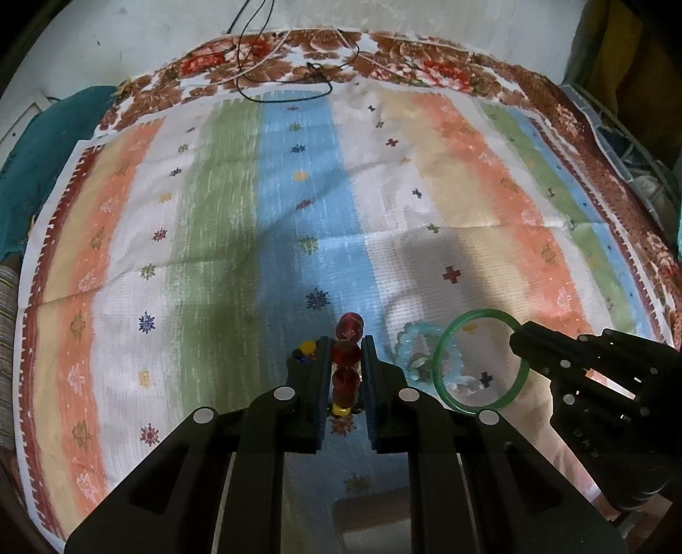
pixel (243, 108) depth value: 38.4 cm
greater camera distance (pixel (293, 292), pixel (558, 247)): pixel (558, 247)
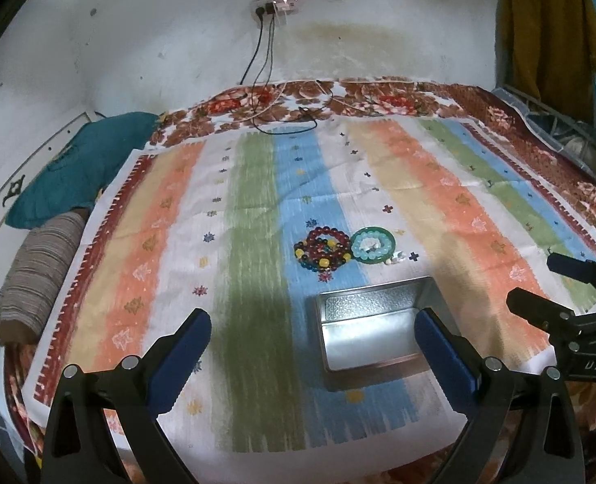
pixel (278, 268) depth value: 36.9 cm
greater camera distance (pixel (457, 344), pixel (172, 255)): pixel (172, 255)
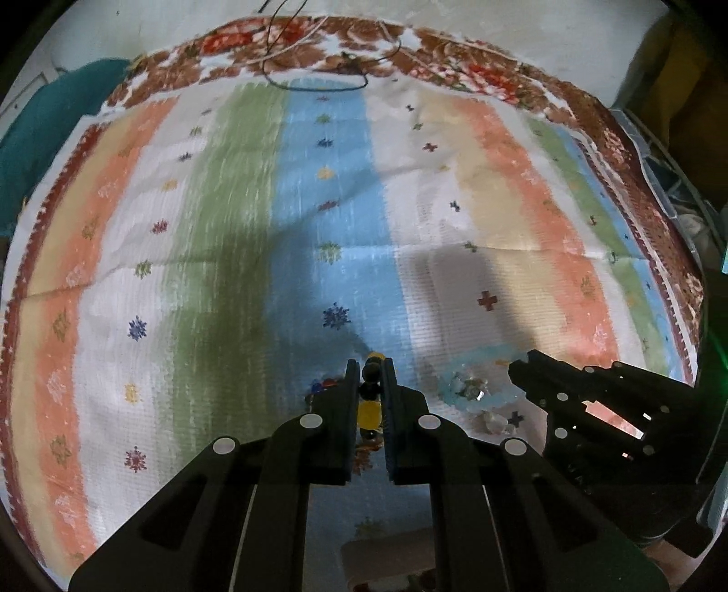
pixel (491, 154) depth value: 36.9 cm
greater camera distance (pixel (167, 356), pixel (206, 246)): pixel (206, 246)
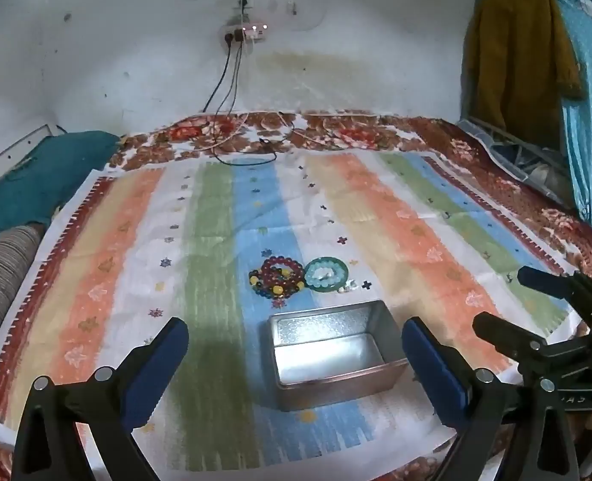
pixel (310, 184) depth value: 66.8 cm
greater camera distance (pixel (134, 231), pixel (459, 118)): pixel (459, 118)
